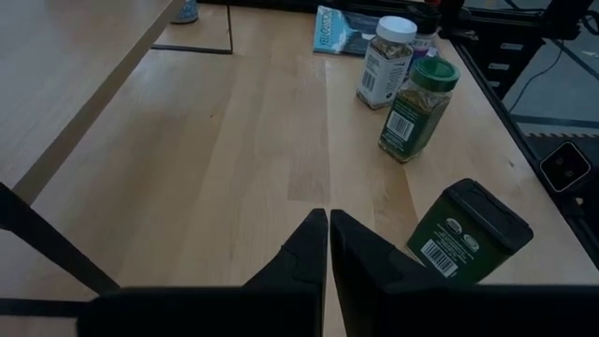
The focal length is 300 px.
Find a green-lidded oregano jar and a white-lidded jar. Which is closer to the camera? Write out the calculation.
Green-lidded oregano jar: pixel (418, 107), depth ≈ 29.6 cm
White-lidded jar: pixel (386, 61), depth ≈ 36.1 cm
Depths: 29.6 < 36.1
Closer: green-lidded oregano jar
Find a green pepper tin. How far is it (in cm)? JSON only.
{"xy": [468, 229], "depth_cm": 21.1}
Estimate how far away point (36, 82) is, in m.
0.160
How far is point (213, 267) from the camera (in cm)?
25.0
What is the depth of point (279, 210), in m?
0.293
